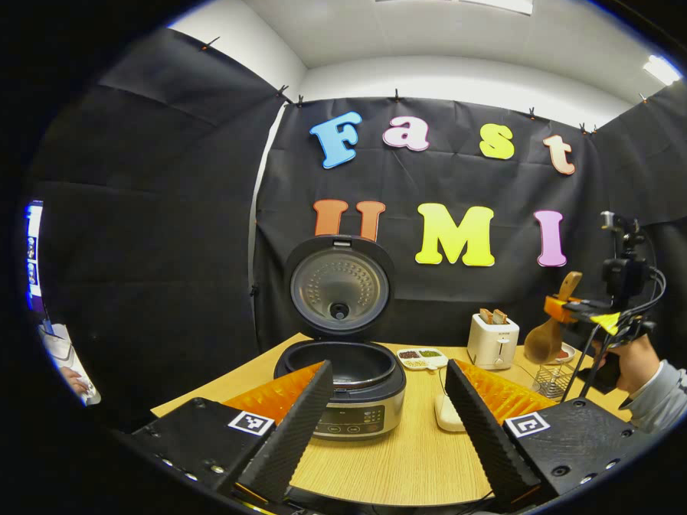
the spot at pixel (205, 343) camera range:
86.5 centimeters
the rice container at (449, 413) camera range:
34.2 centimeters
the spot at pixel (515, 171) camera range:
89.1 centimeters
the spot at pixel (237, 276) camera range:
104.4 centimeters
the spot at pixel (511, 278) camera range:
86.0 centimeters
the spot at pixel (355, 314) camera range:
50.4 centimeters
